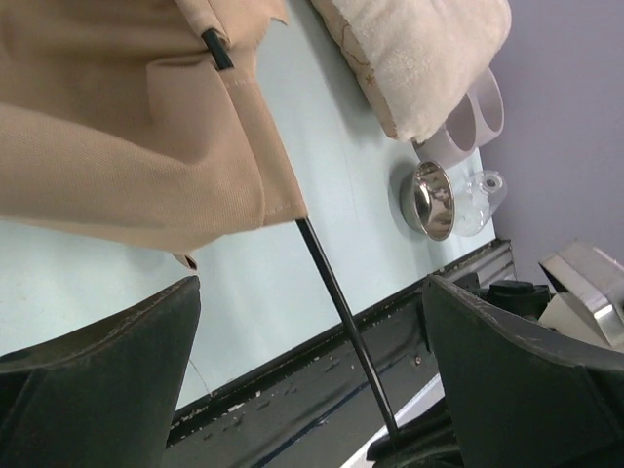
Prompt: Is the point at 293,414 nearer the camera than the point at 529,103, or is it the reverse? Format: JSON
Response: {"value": "point at 293,414"}

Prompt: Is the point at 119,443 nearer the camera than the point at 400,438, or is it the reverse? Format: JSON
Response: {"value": "point at 119,443"}

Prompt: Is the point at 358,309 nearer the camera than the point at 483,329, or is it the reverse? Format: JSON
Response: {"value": "point at 483,329"}

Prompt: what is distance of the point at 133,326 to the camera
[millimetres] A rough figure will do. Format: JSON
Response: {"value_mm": 93}

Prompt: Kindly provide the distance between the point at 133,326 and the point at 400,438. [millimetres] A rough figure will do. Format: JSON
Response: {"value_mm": 192}

